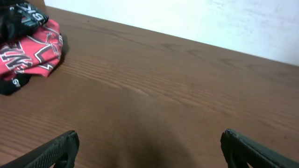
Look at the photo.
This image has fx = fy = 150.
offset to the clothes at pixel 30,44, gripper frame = left: 25.3 cm / up: 0.8 cm / forward: 24.8 cm
